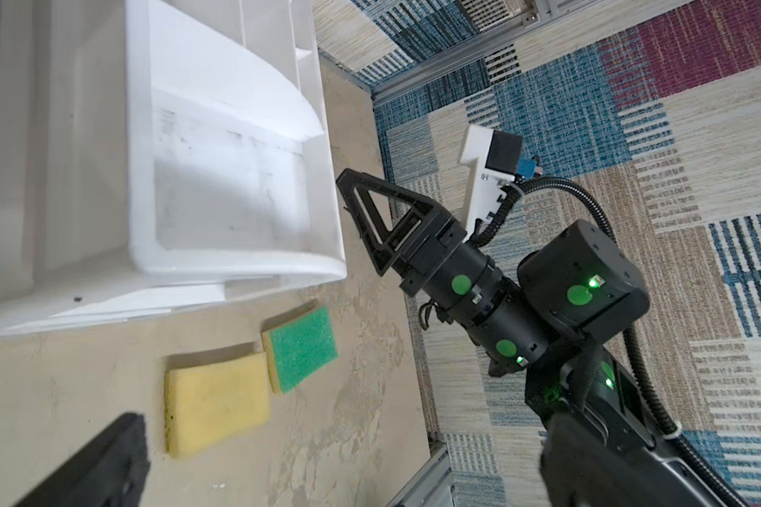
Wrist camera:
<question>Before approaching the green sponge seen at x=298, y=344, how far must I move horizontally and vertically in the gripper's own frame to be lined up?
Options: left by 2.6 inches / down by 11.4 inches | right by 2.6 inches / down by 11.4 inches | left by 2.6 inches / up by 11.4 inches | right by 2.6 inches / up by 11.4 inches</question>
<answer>left by 2.6 inches / down by 11.4 inches</answer>
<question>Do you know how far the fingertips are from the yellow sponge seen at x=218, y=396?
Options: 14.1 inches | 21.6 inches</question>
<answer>14.1 inches</answer>
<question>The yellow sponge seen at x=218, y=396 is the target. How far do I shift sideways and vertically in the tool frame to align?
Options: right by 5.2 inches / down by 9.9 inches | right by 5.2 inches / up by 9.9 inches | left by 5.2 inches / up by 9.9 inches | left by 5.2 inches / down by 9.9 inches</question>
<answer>left by 5.2 inches / down by 9.9 inches</answer>
